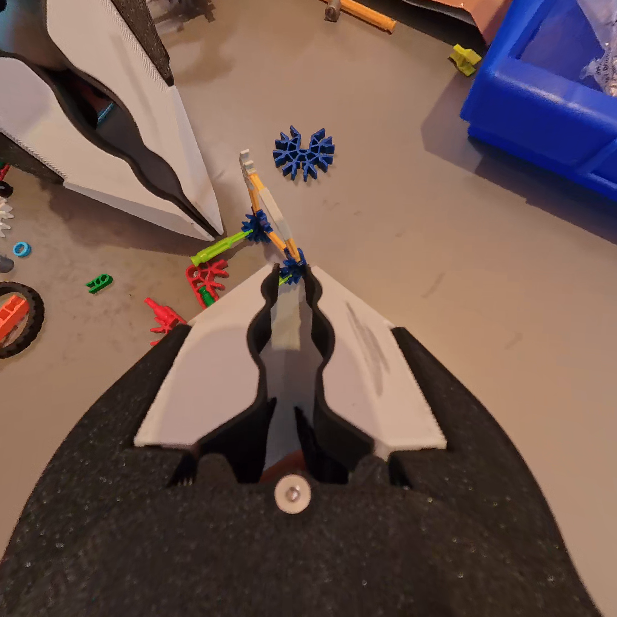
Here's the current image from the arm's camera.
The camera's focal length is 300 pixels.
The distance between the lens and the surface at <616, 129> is 13 centimetres.
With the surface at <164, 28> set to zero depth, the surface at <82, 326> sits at -4 centimetres.
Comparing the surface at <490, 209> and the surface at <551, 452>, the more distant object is the surface at <490, 209>.
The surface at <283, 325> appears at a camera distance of 17 centimetres.
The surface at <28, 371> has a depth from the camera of 17 centimetres.
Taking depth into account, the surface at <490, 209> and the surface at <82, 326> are 25 centimetres apart.
